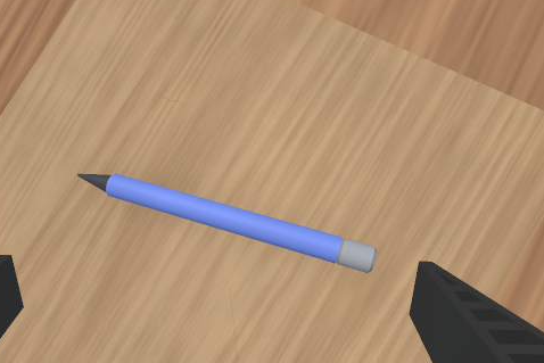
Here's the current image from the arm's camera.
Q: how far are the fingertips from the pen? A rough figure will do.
I estimate 2 inches.
